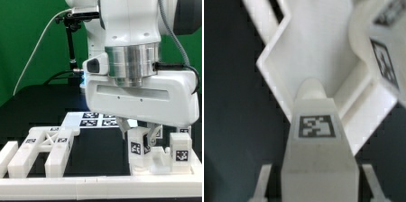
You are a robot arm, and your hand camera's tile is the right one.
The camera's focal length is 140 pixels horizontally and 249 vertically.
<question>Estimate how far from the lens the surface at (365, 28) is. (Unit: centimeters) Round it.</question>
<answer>The camera is 10 cm from the surface at (365, 28).</answer>
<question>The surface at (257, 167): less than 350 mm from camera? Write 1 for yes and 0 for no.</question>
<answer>1</answer>
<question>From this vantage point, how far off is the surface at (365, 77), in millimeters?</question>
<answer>Somewhere near 125 mm.</answer>
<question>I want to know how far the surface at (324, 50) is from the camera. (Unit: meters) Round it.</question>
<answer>Somewhere near 0.15 m.</answer>
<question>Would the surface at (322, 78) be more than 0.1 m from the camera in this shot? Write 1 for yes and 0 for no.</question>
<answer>1</answer>
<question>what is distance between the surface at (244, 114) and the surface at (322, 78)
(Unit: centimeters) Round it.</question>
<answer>Best guess: 9 cm.</answer>
